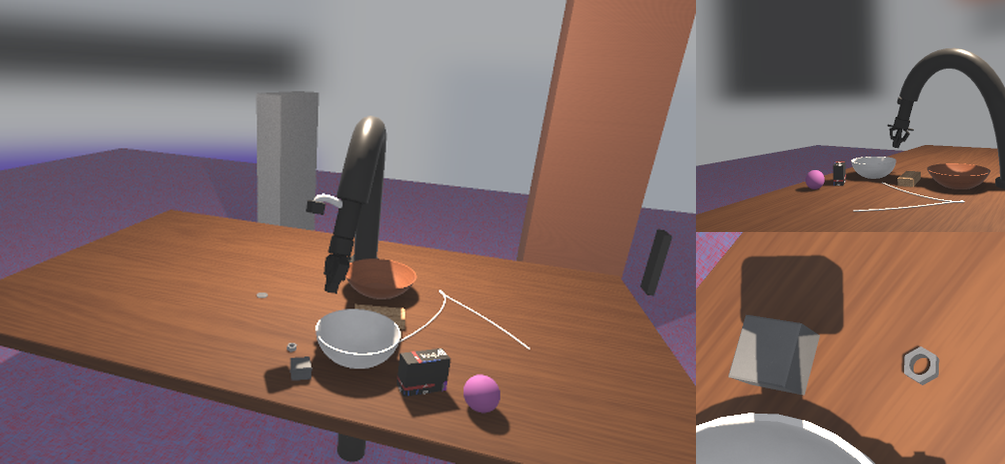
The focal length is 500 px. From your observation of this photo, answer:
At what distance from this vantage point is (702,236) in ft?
3.876

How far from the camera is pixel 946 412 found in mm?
244

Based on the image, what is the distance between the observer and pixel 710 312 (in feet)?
1.013

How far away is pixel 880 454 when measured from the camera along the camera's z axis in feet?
0.822

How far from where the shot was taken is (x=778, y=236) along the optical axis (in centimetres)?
30.6

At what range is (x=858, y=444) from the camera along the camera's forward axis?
256 mm

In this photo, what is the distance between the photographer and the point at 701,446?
0.774 feet
